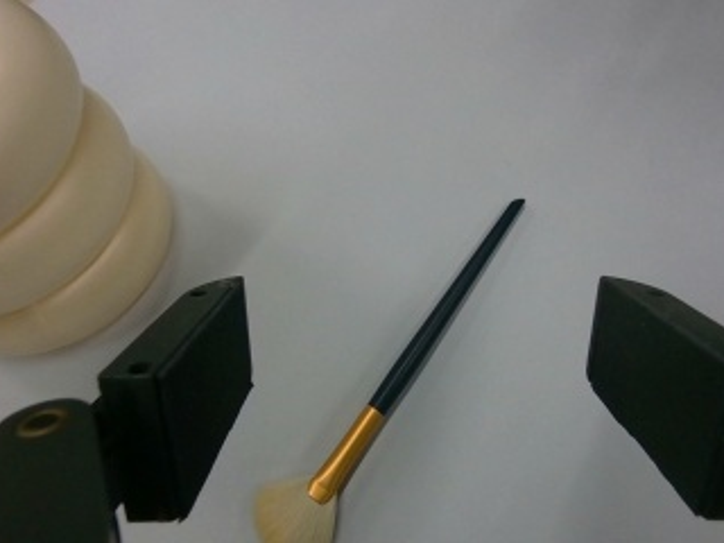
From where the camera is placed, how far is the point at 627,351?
0.087 meters

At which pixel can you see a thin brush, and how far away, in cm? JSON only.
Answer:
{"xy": [435, 324], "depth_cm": 18.4}

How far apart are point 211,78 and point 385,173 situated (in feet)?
0.383

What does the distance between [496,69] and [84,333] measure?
224mm

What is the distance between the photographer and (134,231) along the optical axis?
18.6 centimetres

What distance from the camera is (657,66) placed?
24.0cm

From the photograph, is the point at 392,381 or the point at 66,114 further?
the point at 392,381

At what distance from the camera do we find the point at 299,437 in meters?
0.172

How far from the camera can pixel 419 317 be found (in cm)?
18.9

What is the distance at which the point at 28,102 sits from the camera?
0.137 meters

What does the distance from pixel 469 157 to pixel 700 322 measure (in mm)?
160

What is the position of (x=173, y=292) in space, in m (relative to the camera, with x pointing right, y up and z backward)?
(-0.077, -0.009, -0.204)

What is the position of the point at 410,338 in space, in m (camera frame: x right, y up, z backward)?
(0.019, -0.025, -0.185)

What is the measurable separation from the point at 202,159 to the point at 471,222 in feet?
0.430

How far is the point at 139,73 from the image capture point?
0.897 ft

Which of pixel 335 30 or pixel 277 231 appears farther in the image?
pixel 335 30

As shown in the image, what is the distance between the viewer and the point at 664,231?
196 mm

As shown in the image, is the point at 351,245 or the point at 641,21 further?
the point at 641,21
